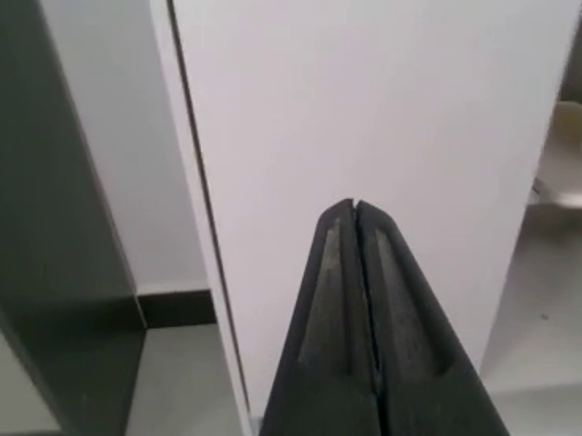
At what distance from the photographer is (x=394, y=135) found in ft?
1.134

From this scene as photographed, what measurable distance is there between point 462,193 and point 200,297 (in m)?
0.500

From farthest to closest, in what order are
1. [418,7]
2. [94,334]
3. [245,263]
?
[94,334], [245,263], [418,7]

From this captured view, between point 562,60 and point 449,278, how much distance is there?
0.621 feet

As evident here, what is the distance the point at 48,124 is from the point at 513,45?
1.445 ft

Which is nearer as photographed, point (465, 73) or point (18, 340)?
point (465, 73)

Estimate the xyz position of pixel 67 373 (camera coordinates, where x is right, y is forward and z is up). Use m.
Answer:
(-0.227, 0.528, -0.159)

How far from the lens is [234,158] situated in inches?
13.76

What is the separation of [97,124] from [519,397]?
1.886 feet

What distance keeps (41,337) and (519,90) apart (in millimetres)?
453

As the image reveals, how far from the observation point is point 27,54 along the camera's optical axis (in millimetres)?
502

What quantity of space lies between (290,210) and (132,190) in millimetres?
356

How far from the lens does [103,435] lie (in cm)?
60.0

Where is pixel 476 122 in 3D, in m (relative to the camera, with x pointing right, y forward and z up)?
(0.125, 0.343, 0.064)

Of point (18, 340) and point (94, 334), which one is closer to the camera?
point (18, 340)

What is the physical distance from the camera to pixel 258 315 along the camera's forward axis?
1.435ft

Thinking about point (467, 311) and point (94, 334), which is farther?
point (94, 334)

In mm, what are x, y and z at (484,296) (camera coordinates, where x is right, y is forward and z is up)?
(171, 443, -69)

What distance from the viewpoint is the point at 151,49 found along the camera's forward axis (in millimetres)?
566

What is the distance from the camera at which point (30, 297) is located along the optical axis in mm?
473

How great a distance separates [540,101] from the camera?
33.6 cm

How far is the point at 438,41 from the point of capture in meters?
0.311

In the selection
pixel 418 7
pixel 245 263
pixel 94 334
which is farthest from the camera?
pixel 94 334
